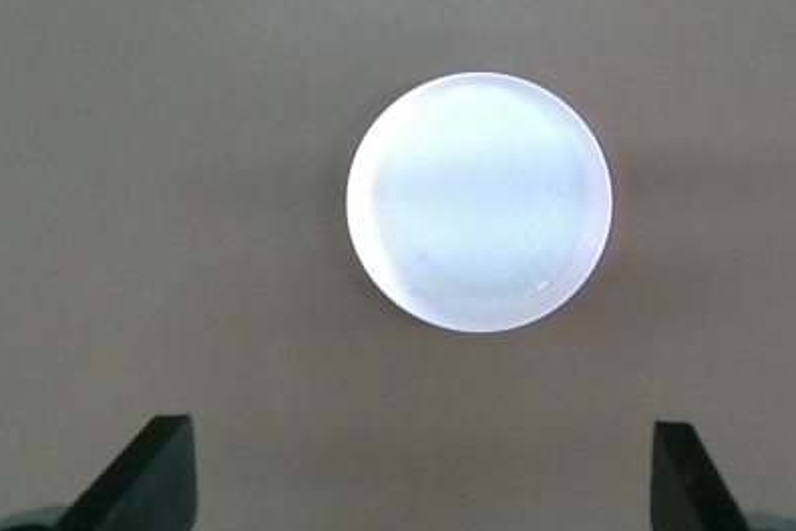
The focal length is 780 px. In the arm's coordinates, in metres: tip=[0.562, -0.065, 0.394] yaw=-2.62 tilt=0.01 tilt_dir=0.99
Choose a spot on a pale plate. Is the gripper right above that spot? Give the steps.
Pale plate: at (477, 198)
Spot straight below the gripper: (464, 175)
Gap right in the picture: about 0.009 m
Gap up in the picture: about -0.017 m
Picture right, in the arm's axes = (cos(yaw), sin(yaw)) = (cos(-2.62), sin(-2.62)) = (-0.867, -0.498)
Picture up, in the arm's axes = (-sin(yaw), cos(yaw)) = (0.498, -0.867)
Move = gap right * picture right + gap up * picture up = 0.009 * (-0.867, -0.498) + (-0.017) * (0.498, -0.867) = (-0.016, 0.010) m
New position = tip + move = (0.562, -0.065) + (-0.016, 0.010) = (0.546, -0.055) m
Length of the move = sqrt((-0.016)^2 + 0.010^2) = 0.019 m
Lined up (within 0.02 m)? 0.019 < 0.02, so yes
